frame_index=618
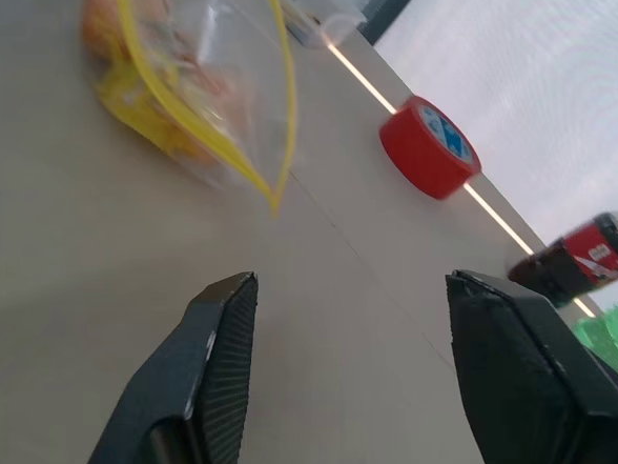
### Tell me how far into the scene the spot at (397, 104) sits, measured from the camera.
0.557 metres

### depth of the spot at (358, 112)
0.460 metres

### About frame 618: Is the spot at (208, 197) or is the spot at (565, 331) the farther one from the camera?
the spot at (208, 197)

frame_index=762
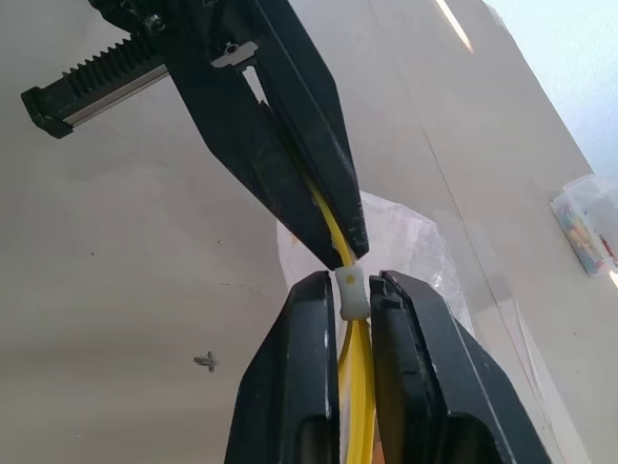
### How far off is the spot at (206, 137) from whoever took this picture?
0.101 metres

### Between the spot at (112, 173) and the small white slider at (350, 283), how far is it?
0.123 metres

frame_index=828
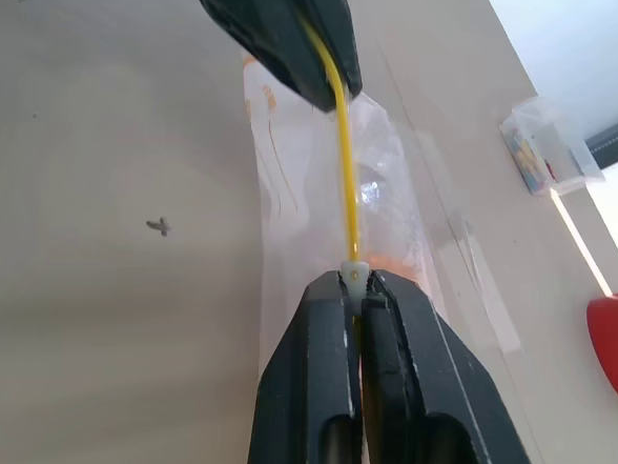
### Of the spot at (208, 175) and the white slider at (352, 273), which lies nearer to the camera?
the white slider at (352, 273)

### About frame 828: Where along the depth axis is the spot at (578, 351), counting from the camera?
0.355 metres

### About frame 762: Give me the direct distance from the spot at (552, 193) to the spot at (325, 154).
0.459 metres

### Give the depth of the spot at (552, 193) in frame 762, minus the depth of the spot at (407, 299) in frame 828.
0.390 metres

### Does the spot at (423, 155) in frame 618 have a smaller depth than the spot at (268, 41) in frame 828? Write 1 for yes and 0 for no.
0

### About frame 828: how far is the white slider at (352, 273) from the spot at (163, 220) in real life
0.099 metres

